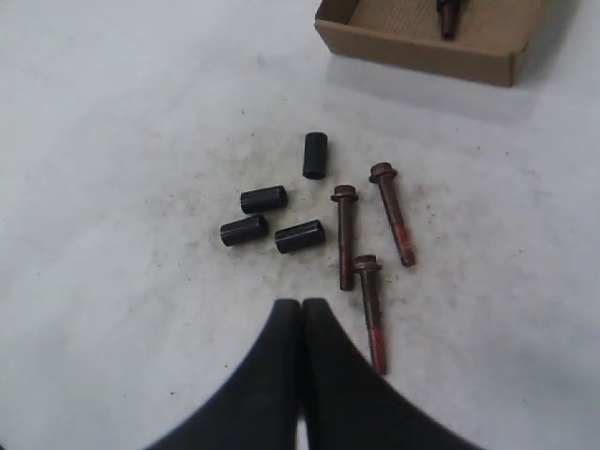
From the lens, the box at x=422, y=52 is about 33 cm away.
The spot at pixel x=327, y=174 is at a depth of 35 cm.
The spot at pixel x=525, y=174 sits 30 cm from the camera.
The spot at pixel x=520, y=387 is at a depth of 26 cm.
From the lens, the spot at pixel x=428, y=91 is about 35 cm away.
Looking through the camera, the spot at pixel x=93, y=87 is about 49 cm away.
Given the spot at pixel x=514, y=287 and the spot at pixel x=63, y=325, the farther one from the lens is the spot at pixel x=63, y=325.
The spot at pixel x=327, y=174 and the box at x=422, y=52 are 11 cm apart.
